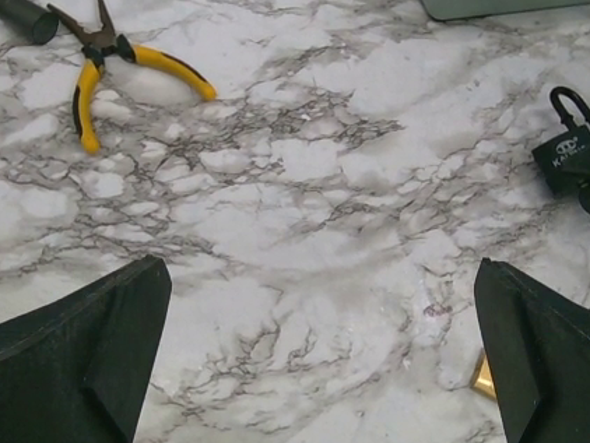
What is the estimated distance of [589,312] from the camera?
99 millimetres

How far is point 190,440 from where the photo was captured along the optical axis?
37.2 centimetres

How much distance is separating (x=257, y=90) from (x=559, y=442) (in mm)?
429

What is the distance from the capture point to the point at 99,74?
458 mm

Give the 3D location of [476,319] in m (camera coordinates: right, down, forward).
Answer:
(0.147, 0.080, 0.436)

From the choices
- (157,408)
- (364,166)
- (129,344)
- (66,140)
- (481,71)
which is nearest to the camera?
(129,344)

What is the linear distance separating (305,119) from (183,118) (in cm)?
10.3

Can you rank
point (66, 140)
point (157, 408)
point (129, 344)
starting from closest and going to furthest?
point (129, 344), point (157, 408), point (66, 140)

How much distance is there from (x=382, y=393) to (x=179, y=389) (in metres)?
0.144

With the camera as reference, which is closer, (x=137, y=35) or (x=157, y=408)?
(x=157, y=408)

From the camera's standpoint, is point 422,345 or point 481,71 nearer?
point 422,345

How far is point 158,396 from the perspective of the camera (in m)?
0.379

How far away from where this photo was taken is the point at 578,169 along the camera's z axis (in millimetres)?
449

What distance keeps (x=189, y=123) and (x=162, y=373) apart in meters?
0.200

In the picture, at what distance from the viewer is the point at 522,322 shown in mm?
113

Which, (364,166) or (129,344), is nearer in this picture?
(129,344)

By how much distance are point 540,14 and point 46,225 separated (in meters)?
0.544

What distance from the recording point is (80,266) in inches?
15.89

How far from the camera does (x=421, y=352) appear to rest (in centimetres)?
41.9

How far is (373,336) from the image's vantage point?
418 millimetres

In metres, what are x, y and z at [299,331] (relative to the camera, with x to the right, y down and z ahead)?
(0.004, 0.082, 0.410)

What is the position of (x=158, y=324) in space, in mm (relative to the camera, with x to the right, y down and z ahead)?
(-37, 28, 153)

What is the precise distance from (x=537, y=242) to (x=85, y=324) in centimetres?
44.6
